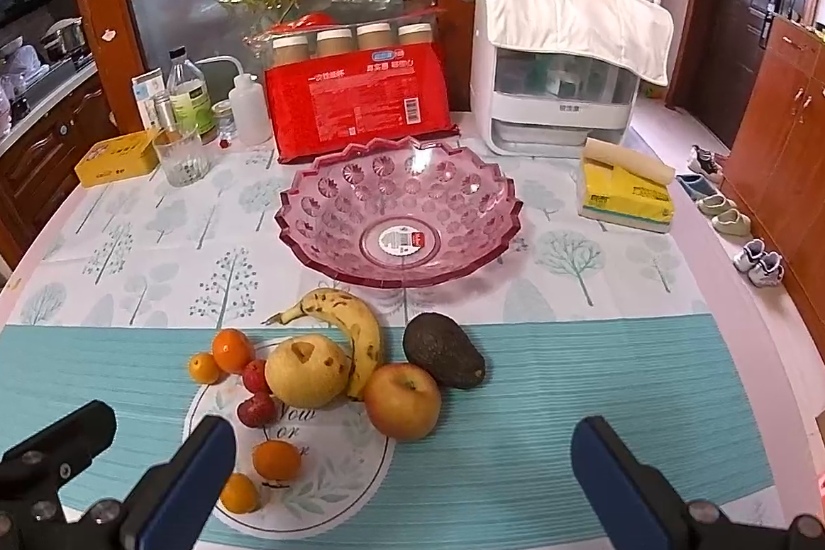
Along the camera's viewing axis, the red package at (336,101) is 0.606 m out.
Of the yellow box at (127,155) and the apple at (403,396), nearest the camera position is the apple.
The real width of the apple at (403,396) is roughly 0.063 m.
